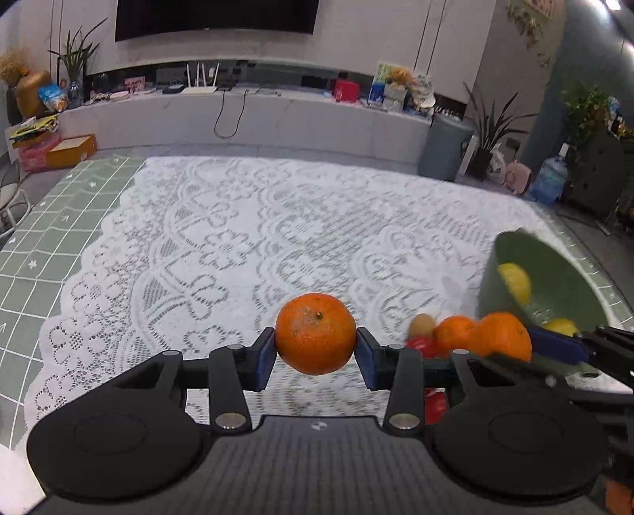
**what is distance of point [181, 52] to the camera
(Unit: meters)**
Approximately 1.296 m.

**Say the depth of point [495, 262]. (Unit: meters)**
Approximately 0.252 m.

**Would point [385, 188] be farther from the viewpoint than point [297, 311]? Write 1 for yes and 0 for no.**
1

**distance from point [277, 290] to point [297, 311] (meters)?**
Approximately 0.157 m.

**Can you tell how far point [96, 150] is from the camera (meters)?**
Approximately 1.366 m.

